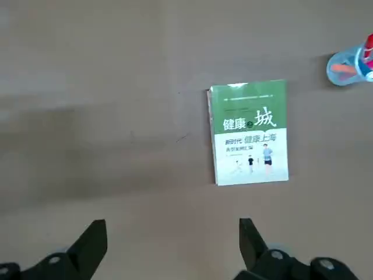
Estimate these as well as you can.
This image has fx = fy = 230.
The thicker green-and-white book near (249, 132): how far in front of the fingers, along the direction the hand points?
38.5 cm
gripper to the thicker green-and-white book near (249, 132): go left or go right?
Right
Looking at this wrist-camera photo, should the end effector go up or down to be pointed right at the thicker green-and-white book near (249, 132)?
Up
